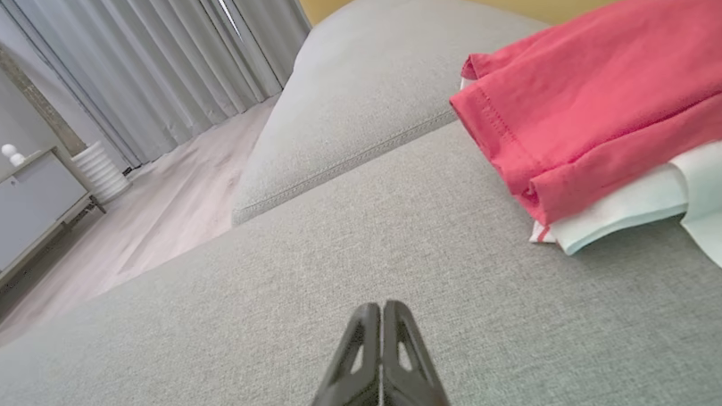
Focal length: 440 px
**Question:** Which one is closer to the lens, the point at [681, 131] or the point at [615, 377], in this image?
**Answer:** The point at [615, 377]

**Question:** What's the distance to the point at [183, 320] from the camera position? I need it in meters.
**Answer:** 0.303 meters

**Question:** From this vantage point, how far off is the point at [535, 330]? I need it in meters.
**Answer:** 0.169 meters

